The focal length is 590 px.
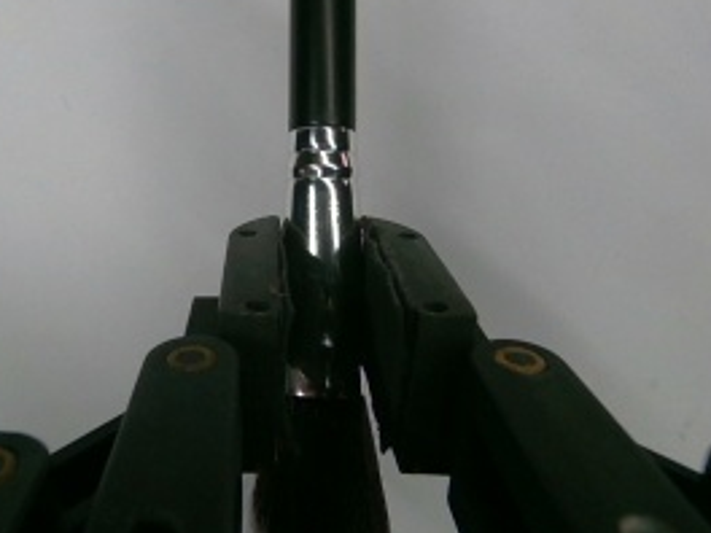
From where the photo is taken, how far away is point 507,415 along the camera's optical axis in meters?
0.07

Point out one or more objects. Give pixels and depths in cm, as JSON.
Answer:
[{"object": "brush", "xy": [321, 192], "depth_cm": 8.6}]

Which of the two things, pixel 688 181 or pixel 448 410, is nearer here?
pixel 448 410

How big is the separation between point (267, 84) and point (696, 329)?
134mm

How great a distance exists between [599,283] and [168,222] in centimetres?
11.8

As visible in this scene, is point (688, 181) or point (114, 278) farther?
point (688, 181)

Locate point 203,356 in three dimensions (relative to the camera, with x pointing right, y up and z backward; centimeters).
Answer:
(-1.9, -1.1, -7.0)

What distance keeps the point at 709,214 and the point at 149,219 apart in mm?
153

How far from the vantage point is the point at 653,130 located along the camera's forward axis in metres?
0.17

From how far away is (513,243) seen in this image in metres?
0.17

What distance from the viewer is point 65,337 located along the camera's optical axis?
5.92 inches

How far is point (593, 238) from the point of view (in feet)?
0.56

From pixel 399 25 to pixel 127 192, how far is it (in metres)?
0.09

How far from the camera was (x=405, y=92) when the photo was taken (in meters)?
0.16

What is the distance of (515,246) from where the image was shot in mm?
166

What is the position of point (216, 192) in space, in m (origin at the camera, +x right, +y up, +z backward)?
(-0.038, 0.020, -0.156)

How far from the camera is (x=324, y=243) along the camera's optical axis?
87 millimetres

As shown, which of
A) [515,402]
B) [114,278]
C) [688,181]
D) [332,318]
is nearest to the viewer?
[515,402]
